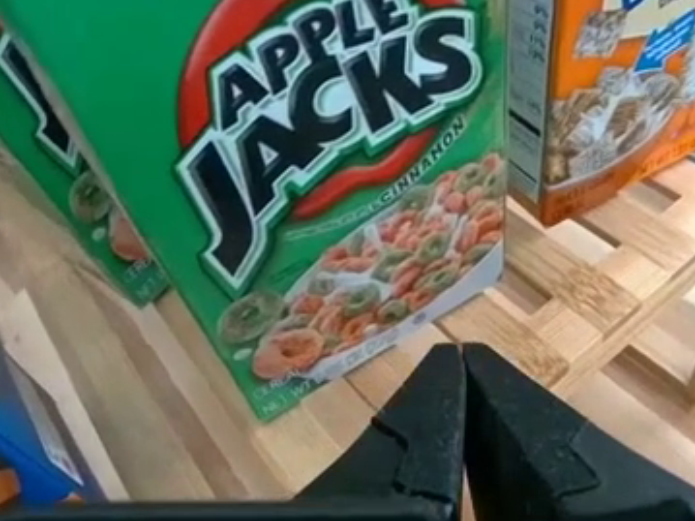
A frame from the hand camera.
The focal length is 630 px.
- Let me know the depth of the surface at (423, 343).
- Depth: 15.7 cm.
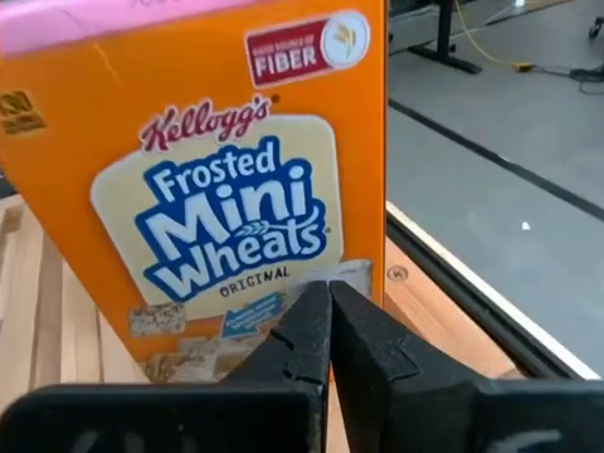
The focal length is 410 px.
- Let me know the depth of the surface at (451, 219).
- Depth: 168.5 cm.
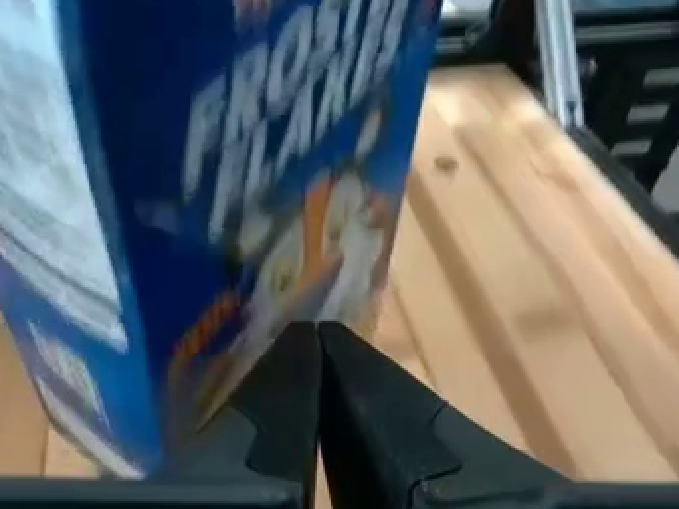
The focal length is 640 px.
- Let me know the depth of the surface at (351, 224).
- Depth: 11.7 cm.
